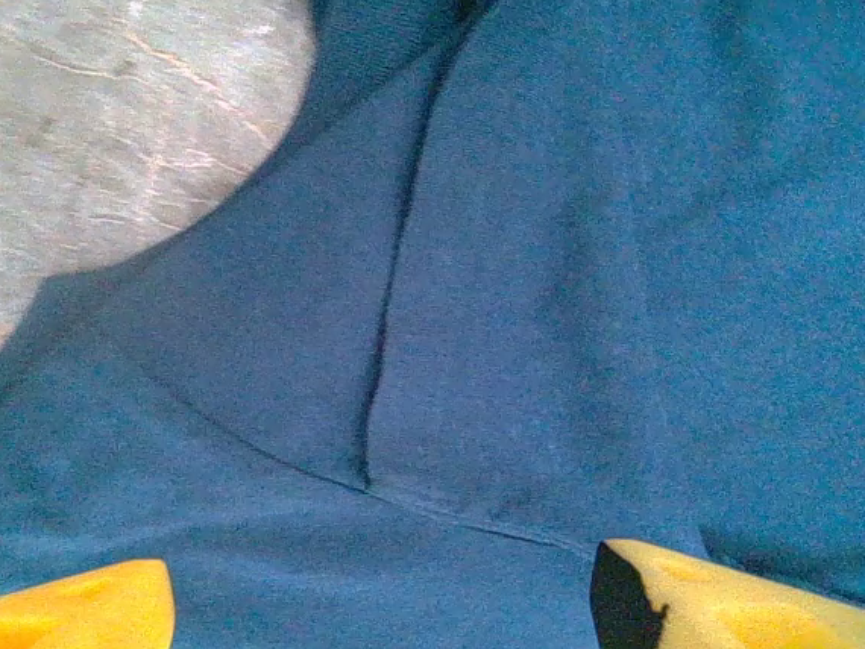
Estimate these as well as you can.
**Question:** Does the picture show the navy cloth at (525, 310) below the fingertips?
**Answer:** No.

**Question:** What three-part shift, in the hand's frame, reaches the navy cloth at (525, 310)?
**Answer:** 4.4 centimetres right, then 0.5 centimetres up, then 10.1 centimetres forward.

